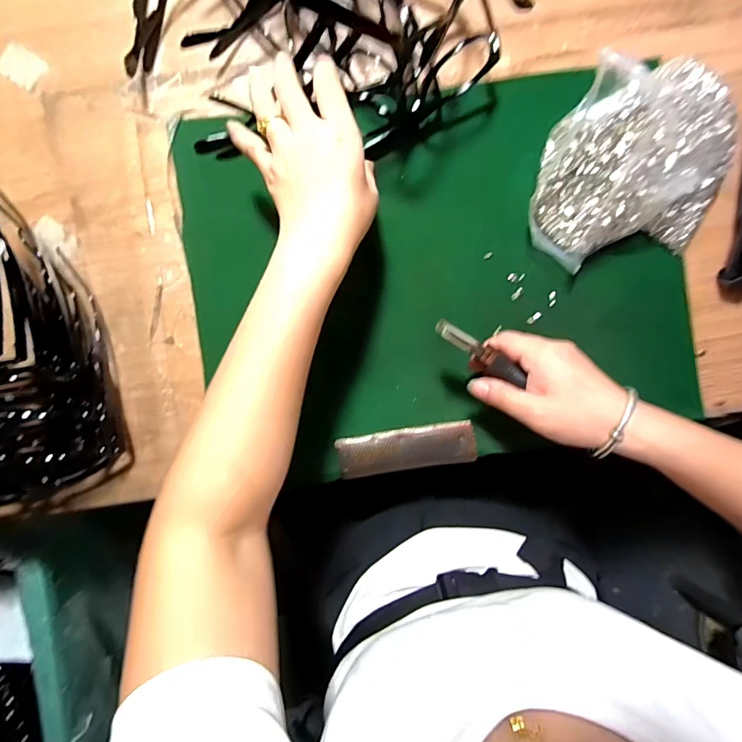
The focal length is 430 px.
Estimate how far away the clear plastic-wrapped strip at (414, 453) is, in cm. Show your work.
Edge pixels: (337, 459), (476, 439)
True size ≈ 12.1 cm
Apparent size = sqrt((476 - 337)^2 + (459 - 439)^2) = 140 px
Distance from the camera = focal length * true size / apparent size = 430 * 12.1 / 140 = 37.2 cm
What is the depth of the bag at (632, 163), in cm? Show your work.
Edge pixels: (603, 52), (603, 247)
True size ≈ 15.8 cm
Apparent size = 247 - 52 = 195 px
Distance from the camera = focal length * true size / apparent size = 430 * 15.8 / 195 = 34.8 cm
